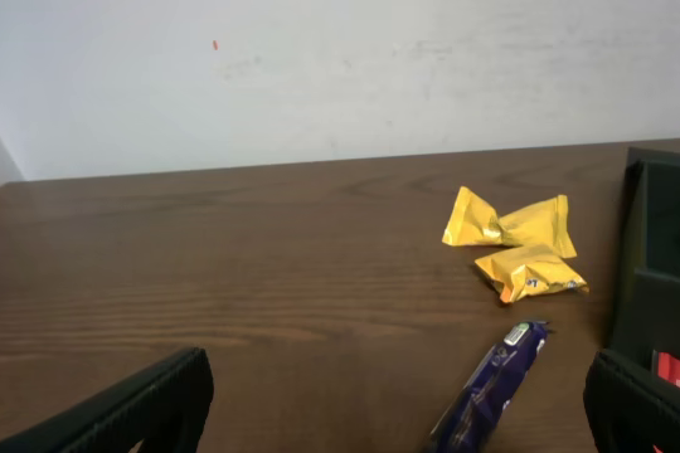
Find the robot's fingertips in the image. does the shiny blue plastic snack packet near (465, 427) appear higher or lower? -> lower
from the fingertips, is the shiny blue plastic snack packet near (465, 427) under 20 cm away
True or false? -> true
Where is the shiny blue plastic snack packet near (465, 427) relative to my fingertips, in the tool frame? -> right: 3.8 cm, down: 11.7 cm and forward: 7.6 cm
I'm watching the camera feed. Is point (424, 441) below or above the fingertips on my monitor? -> below
